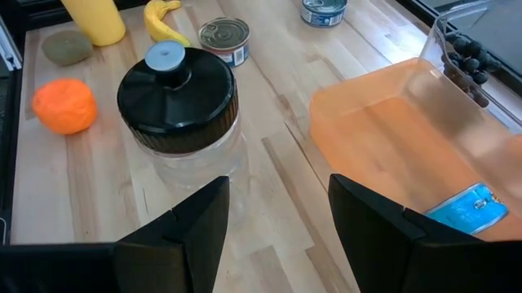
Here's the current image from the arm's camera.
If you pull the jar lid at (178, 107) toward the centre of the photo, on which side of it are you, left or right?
right
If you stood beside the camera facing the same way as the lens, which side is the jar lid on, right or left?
left
